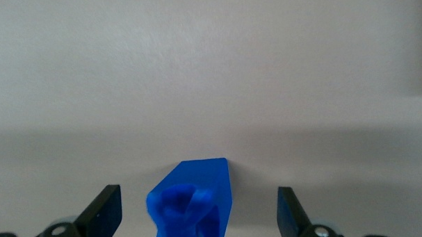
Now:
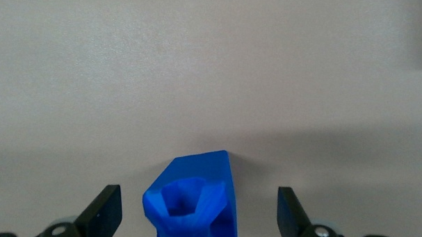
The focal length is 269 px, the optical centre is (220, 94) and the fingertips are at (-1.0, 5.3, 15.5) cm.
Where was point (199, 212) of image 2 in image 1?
[188, 214]
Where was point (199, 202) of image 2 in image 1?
[189, 206]
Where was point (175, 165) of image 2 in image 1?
[179, 169]
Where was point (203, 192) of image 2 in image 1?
[193, 197]
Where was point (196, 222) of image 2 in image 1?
[185, 222]
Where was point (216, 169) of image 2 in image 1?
[211, 177]
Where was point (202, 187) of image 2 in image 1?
[193, 193]
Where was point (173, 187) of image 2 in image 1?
[172, 190]
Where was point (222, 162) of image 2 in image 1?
[219, 170]
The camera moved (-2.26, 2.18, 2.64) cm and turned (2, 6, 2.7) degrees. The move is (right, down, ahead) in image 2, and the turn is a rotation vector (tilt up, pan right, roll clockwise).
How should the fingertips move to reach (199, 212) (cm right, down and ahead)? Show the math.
Match in image 1: (188, 214)
Lens distortion: small
Corrected for the turn = (188, 214) rotated by (-2, -6, -2.7) degrees = (164, 230)
Disparity in x = 164 - 199 = -35 px
Pixels from centre = 164 - 220 = -56 px
Depth = (focal length * move right - pixels from centre * move ahead) / disparity = (269 * (-2.26) - (-56) * 2.64) / (-35) = (-607.94 - (-147.84)) / (-35) = -460.1 / (-35) = 13.1 cm
Right of the camera = (x - centre x) * depth / focal length = (199 - 220) * 13.1 / 269 = -1.0 cm
Down from the camera = (y - centre y) * depth / focal length = (212 - 94) * 13.1 / 269 = 5.7 cm
From the fingertips = (right, down, depth) - fingertips = (-1.0, 5.7, 13.1) - (-1.0, 5.3, 15.5) = (0.0, 0.4, -2.4) cm
Between the fingers? yes
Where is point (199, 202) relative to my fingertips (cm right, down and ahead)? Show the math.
Match in image 1: (189, 206)
Lens distortion: small
Corrected for the turn = (189, 206) rotated by (-2, -6, -2.7) degrees = (165, 221)
Disparity in x = 165 - 199 = -34 px
Pixels from centre = 165 - 220 = -55 px
Depth = (focal length * move right - pixels from centre * move ahead) / disparity = (269 * (-2.26) - (-55) * 2.64) / (-34) = (-607.94 - (-145.2)) / (-34) = -462.74 / (-34) = 13.6 cm
Right of the camera = (x - centre x) * depth / focal length = (199 - 220) * 13.6 / 269 = -1.1 cm
Down from the camera = (y - centre y) * depth / focal length = (202 - 94) * 13.6 / 269 = 5.5 cm
From the fingertips = (right, down, depth) - fingertips = (-1.1, 5.5, 13.6) - (-1.0, 5.3, 15.5) = (-0.1, 0.2, -1.9) cm
Between the fingers? yes
